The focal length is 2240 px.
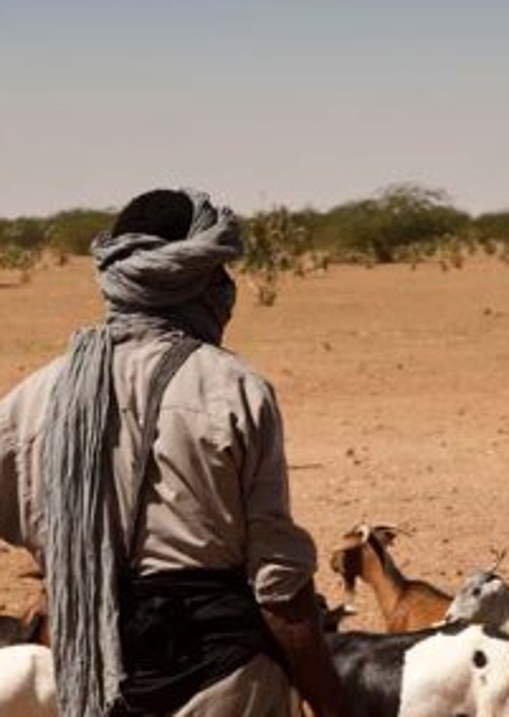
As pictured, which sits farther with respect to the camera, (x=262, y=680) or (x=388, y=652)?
(x=388, y=652)

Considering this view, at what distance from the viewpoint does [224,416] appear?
542 centimetres

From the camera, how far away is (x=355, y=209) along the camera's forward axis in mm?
69188

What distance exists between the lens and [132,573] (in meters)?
5.57

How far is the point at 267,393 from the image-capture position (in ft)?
18.1

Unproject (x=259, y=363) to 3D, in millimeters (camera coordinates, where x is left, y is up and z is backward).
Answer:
(-62, -63, -27470)

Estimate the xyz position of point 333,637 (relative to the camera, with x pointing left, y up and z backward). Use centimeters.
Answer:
(-35, -123, -987)

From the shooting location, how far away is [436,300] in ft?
129

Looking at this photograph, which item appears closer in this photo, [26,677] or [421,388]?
[26,677]

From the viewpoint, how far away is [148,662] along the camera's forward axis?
5537mm

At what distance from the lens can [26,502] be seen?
5693 millimetres

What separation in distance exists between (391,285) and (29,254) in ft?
48.9

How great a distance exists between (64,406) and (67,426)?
6 cm

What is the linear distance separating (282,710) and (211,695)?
0.22m

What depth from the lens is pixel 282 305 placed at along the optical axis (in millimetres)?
38218

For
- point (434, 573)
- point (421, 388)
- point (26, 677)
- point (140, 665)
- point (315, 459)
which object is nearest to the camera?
point (140, 665)

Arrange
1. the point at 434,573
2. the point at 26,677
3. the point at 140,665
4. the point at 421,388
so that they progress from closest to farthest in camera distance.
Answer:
1. the point at 140,665
2. the point at 26,677
3. the point at 434,573
4. the point at 421,388

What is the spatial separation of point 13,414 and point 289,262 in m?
40.6

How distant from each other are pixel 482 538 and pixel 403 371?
10746mm

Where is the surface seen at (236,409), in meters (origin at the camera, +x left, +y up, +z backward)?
(0.04, -0.12, -5.43)

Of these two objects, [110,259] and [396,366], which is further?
[396,366]

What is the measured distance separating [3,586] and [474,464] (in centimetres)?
562

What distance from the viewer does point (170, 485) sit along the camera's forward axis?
5.50m
